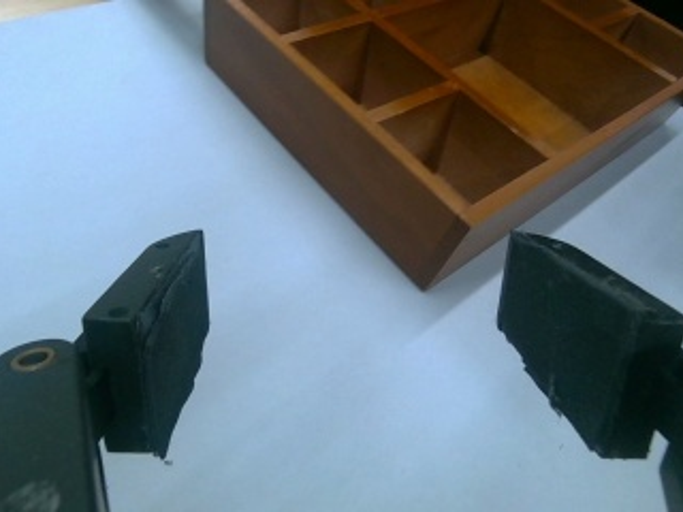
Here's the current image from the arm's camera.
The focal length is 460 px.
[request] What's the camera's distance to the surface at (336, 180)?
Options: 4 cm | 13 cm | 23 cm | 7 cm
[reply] 23 cm
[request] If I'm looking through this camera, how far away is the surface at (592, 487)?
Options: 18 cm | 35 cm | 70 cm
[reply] 18 cm
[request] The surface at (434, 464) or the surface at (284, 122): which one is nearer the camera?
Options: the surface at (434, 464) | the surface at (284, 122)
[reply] the surface at (434, 464)
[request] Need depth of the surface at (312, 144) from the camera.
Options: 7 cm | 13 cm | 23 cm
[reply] 23 cm
